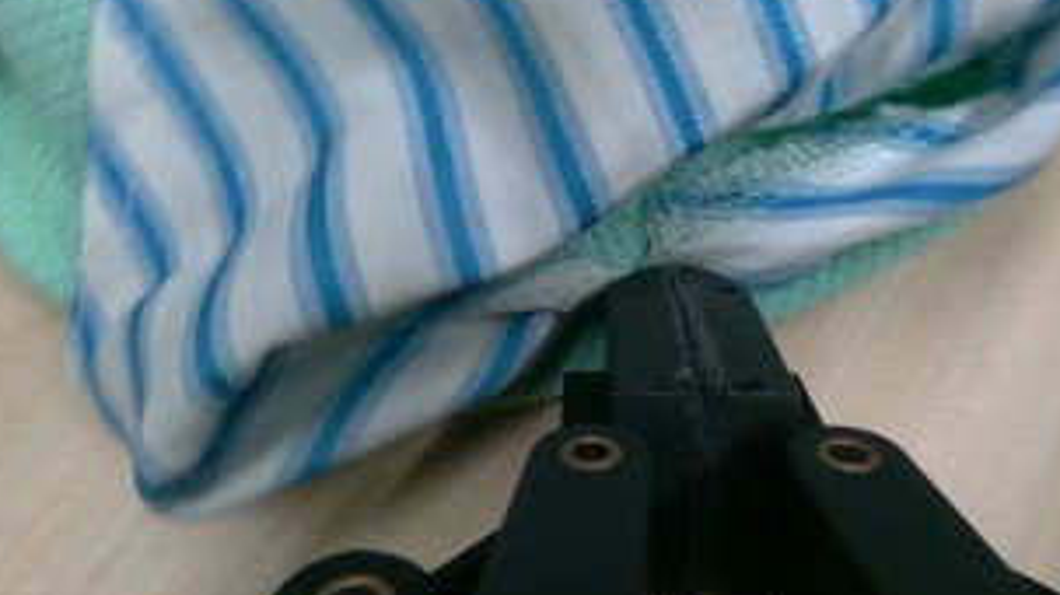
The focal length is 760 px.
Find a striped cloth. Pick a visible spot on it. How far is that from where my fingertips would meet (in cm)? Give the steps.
Where the fingertips would meet: at (674, 327), depth ≈ 11.2 cm
Striped cloth: at (421, 50), depth ≈ 8.6 cm
Ahead = object depth - fingertip depth = 8.6 - 11.2 = -2.6 cm
Right of the fingertips ≈ -3.1 cm
Down from the fingertips ≈ -3.3 cm
Straight-line distance = √(ahead² + right² + down²) = √((-2.6)² + (-3.1)² + (-3.3)²) = 5.2 cm
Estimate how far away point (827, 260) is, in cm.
10.4
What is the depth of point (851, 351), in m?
0.108
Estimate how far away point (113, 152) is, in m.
0.084
